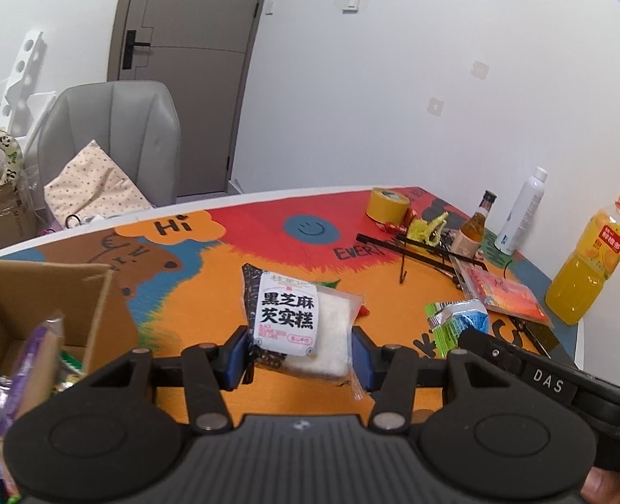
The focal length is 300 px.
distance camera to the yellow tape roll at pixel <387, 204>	56.3 cm
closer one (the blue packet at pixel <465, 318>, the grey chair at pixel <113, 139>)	the blue packet
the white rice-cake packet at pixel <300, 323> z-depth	13.8 cm
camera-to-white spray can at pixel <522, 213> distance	59.0 cm
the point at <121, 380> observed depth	7.7 cm
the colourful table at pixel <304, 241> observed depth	46.2 cm
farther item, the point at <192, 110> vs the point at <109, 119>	the point at <192, 110>
